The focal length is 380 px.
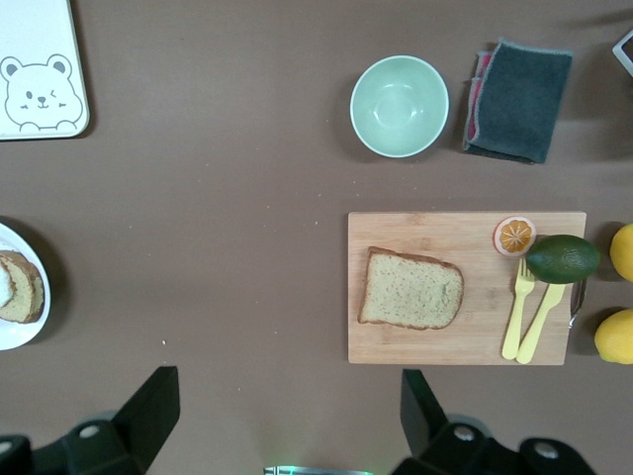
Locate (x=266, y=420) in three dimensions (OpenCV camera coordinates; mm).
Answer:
(-90, 309, 652)

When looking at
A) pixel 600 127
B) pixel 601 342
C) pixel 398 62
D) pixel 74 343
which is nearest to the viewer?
pixel 398 62

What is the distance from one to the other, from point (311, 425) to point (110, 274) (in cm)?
41.3

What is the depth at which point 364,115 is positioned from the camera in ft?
1.645

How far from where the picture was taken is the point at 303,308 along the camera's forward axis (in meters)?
0.597

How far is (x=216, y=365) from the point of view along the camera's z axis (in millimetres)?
632

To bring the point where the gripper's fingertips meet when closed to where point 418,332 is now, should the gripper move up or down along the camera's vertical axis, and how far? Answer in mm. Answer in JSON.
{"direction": "down", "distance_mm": 81}

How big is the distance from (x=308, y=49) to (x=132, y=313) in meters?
0.485

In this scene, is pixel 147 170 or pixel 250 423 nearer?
pixel 147 170

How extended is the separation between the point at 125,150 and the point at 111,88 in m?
0.087

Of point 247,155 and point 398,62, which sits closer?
point 398,62

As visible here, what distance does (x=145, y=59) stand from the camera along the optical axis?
52.4 centimetres

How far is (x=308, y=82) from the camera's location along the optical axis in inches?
20.36

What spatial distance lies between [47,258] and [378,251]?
522 mm

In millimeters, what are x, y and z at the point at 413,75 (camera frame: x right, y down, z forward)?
(118, -203, 472)

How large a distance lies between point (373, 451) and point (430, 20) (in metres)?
0.669

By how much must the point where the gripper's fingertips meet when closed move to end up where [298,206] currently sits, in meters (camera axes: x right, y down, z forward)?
(-0.019, -0.108, 0.395)

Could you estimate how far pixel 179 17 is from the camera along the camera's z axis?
508 mm

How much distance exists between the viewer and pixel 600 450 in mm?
620

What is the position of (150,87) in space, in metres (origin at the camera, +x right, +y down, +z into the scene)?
(-0.235, -0.212, 0.532)

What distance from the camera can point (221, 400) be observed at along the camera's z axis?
0.648 meters

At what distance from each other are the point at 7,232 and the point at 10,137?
141mm

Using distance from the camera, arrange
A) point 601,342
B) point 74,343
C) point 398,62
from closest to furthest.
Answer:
point 398,62
point 601,342
point 74,343

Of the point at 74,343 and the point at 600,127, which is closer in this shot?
the point at 600,127

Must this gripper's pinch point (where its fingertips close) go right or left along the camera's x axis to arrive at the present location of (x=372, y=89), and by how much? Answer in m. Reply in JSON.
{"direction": "right", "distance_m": 0.079}

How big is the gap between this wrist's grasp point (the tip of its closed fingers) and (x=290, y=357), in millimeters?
476

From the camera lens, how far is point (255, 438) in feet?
2.173
